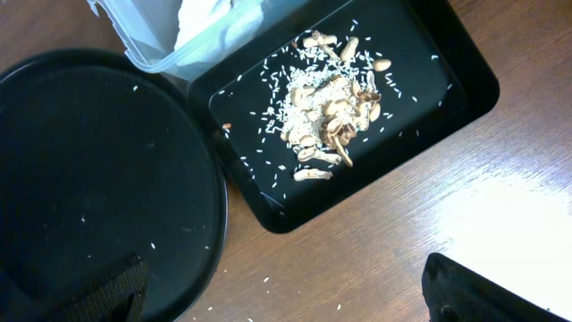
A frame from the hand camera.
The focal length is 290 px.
The surface at (254, 70) to the surface at (223, 258), how far, in centimeters? About 22.5 centimeters, straight-line.
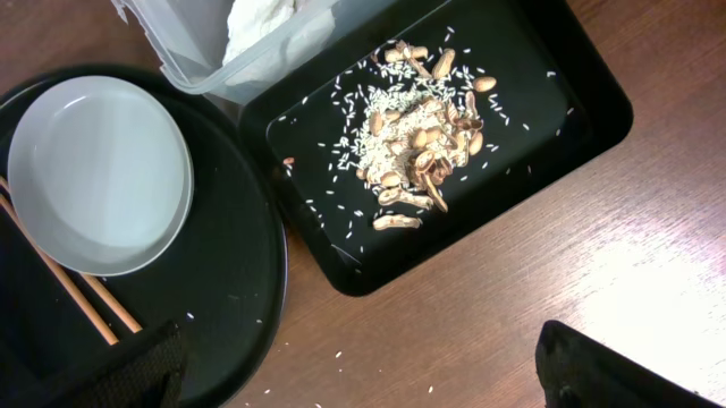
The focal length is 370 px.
The surface at (668, 164) to the surface at (382, 295), how far, in centimeters? About 26.5 centimeters, straight-line.
